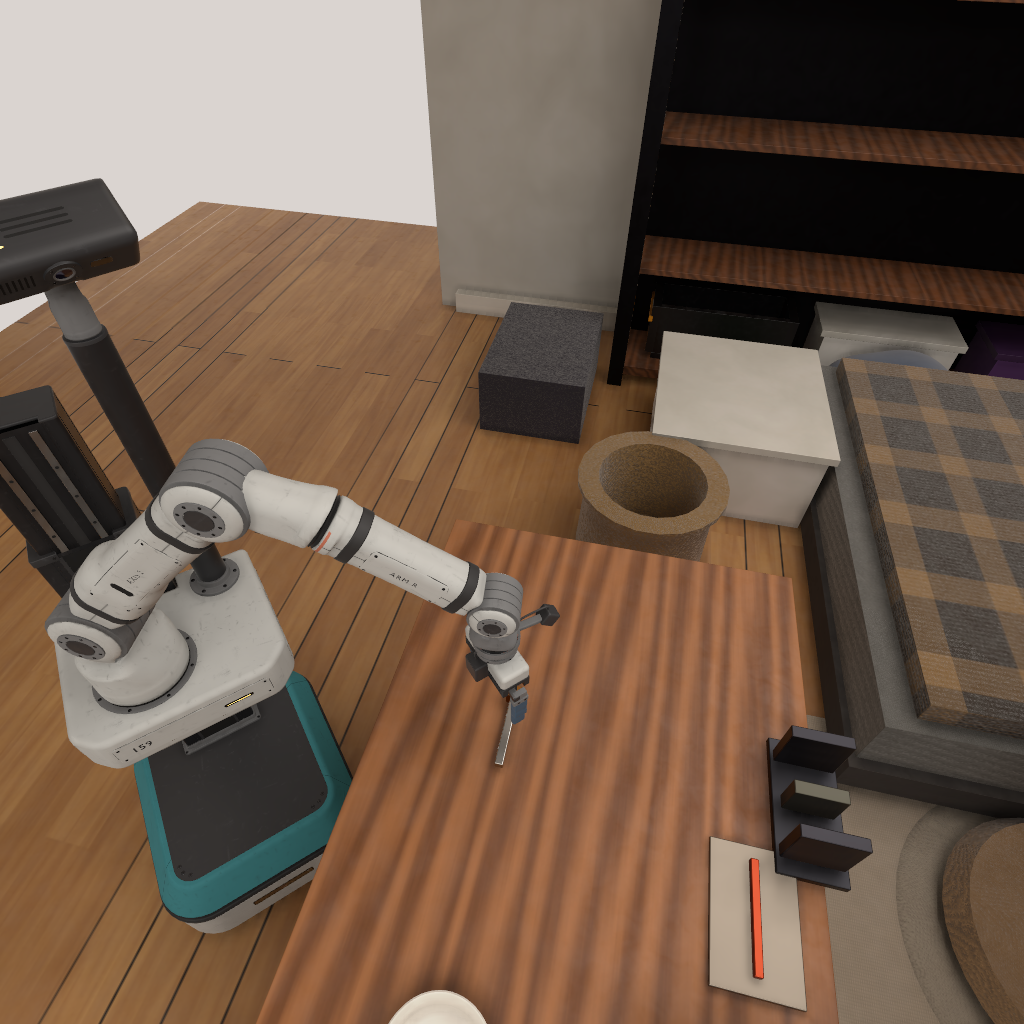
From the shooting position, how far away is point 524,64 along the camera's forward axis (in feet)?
8.843

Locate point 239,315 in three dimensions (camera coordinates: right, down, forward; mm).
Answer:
(-1521, -1097, 3492)

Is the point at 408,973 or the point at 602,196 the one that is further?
the point at 602,196

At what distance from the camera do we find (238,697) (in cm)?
107.4

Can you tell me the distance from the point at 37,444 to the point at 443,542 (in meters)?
1.528

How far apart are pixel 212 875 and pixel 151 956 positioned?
1.144 feet

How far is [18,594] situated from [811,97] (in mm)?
3441

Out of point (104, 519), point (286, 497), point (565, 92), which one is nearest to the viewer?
point (286, 497)

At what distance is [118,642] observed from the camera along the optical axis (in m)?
0.919

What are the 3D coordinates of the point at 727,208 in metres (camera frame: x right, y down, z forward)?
(0.951, -1.340, 2.761)

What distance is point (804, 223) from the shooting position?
8.974 feet

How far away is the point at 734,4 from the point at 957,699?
244.1cm

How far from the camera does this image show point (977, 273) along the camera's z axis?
2.683 metres

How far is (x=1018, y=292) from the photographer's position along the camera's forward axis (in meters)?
2.567

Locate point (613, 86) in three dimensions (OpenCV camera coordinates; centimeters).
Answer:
(43.5, -182.3, 268.0)

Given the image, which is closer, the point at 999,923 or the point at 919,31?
the point at 999,923

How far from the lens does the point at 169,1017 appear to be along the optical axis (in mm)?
1381

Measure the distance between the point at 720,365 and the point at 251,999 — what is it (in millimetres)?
2485

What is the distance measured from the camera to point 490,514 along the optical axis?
2454mm

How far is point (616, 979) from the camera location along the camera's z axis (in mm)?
799

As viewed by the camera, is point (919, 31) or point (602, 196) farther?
point (602, 196)

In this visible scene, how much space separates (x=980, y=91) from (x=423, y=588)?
2.888 meters

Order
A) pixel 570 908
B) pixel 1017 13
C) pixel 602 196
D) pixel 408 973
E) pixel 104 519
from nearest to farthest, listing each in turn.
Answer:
pixel 408 973 < pixel 570 908 < pixel 104 519 < pixel 1017 13 < pixel 602 196
